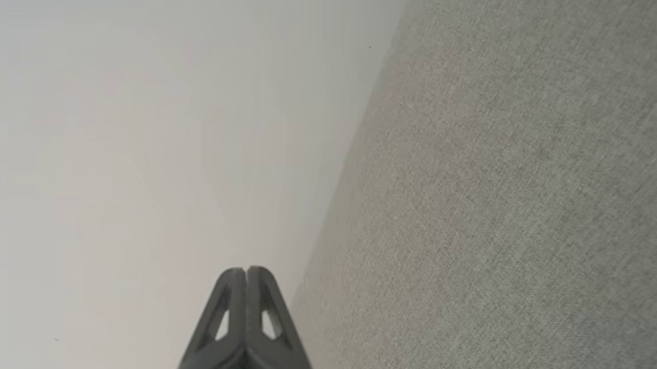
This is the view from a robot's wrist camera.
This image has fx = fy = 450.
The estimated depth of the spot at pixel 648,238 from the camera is 16 centimeters.
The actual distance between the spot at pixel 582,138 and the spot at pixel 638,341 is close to 7 centimeters.
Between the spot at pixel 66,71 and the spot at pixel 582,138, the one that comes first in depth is the spot at pixel 582,138.
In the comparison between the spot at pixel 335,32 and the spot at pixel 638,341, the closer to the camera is the spot at pixel 638,341.
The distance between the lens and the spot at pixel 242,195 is 60 centimeters.
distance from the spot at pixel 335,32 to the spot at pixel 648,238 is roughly 48 centimeters
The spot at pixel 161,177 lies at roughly 56 centimeters from the camera.
